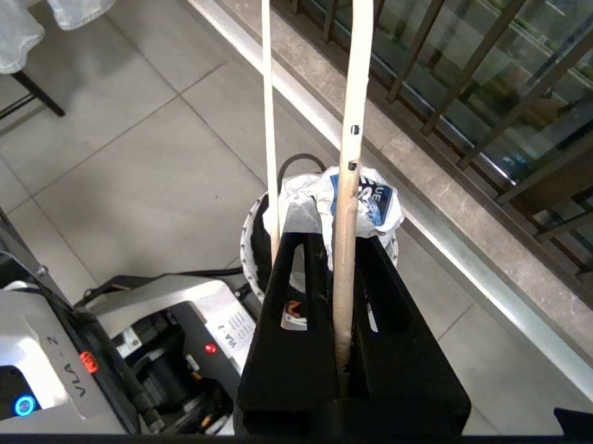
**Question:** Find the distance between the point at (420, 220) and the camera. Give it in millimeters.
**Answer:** I'd say 1228 mm.

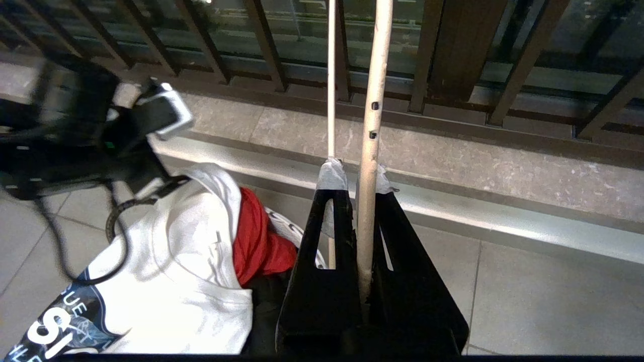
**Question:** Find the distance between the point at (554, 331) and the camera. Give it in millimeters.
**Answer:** I'd say 672 mm.

